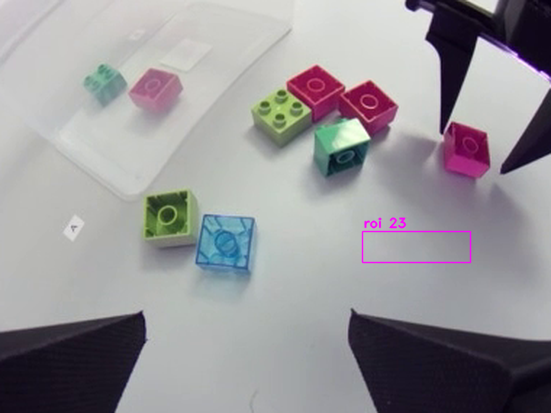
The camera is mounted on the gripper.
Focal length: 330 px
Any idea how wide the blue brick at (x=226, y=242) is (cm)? 3.3 cm
